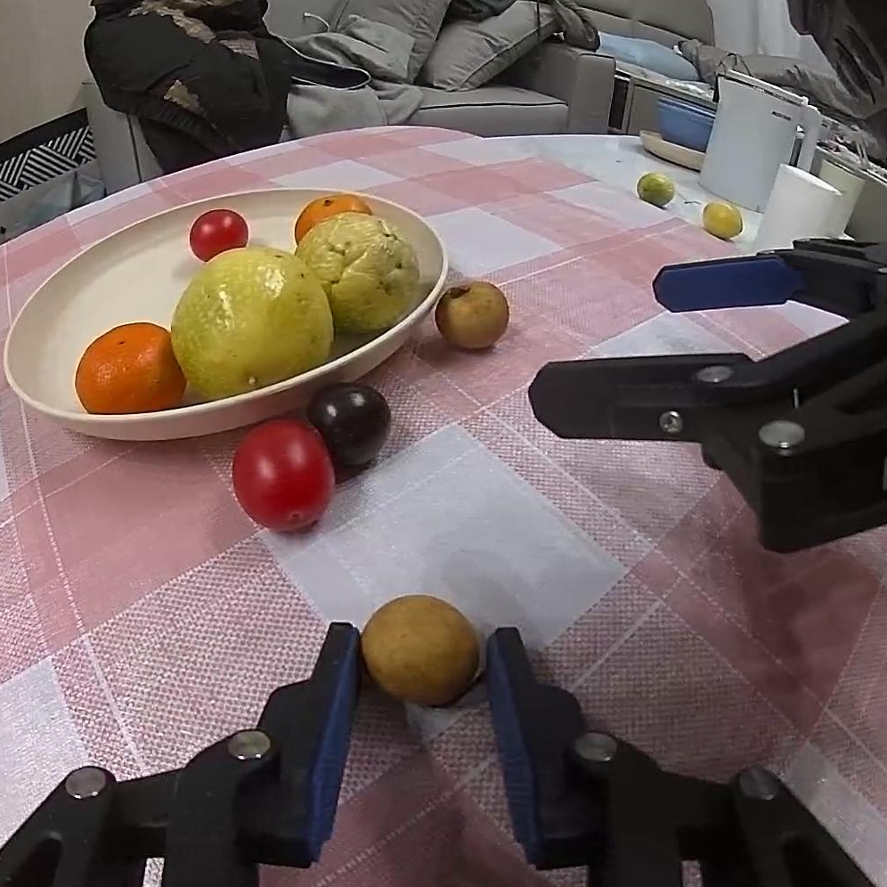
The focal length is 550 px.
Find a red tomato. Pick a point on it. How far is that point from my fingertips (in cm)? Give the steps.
Where the fingertips would meet: at (422, 642), depth ≈ 13.1 cm
Red tomato: at (281, 470), depth ≈ 13.8 cm
Forward = object depth - fingertip depth = 13.8 - 13.1 = 0.7 cm
Right of the fingertips ≈ -3.6 cm
Down from the fingertips ≈ -4.2 cm
Straight-line distance = √(forward² + right² + down²) = √(0.7² + (-3.6)² + (-4.2)²) = 5.6 cm
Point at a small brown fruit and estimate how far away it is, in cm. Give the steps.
Pixel: (419, 647)
Edges: (362, 650), (478, 650)
Apparent span = 478 - 362 = 116 px
Real span ≈ 2.4 cm
Depth = focal length × real span / apparent span = 550 × 2.4 / 116 = 11.4 cm
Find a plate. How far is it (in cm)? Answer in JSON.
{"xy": [133, 273], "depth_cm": 24.3}
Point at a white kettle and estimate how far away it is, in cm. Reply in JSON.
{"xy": [760, 117], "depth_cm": 55.8}
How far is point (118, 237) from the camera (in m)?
0.239
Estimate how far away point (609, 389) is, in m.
0.113
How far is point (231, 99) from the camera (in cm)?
68.7
